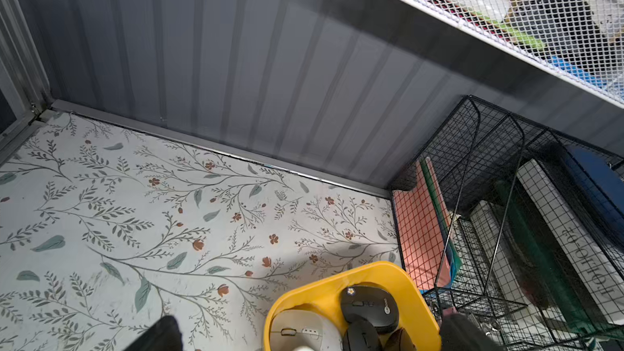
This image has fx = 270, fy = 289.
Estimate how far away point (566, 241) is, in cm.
44.2
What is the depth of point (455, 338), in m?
0.085
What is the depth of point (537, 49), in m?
0.287
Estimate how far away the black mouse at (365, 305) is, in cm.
41.4
